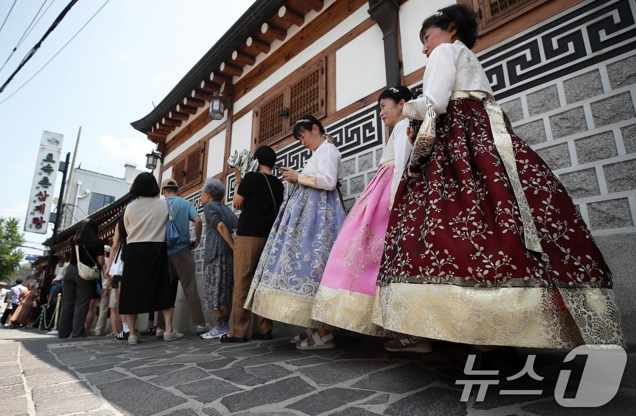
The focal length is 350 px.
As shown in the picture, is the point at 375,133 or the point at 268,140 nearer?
the point at 375,133

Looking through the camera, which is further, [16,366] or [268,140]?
[268,140]

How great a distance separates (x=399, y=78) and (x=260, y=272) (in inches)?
90.4

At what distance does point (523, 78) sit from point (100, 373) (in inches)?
142

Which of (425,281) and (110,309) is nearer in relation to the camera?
(425,281)

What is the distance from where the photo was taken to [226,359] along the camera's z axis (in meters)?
2.42

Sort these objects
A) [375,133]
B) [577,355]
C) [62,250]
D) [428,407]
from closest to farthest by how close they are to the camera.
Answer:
[428,407], [577,355], [375,133], [62,250]

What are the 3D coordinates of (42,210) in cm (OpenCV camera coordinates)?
(-1169, 9, 1495)

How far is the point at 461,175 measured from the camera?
1.57 m

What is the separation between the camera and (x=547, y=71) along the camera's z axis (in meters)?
2.53

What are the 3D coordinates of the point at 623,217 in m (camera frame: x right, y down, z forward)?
(1.81, 0.06, 2.08)

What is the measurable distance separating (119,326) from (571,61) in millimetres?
5799

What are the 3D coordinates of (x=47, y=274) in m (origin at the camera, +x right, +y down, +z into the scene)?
(-8.58, 2.13, 11.17)

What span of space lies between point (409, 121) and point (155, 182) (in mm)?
3090

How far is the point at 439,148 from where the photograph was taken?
171cm

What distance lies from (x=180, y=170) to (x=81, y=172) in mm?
27113

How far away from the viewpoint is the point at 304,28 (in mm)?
4914

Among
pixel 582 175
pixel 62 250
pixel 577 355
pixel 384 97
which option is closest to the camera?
pixel 577 355

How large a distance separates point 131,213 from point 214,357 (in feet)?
6.66

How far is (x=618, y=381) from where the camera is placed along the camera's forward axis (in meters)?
1.39

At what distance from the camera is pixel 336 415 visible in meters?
1.29

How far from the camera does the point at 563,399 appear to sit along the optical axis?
4.21ft

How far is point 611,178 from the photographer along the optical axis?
7.09 ft
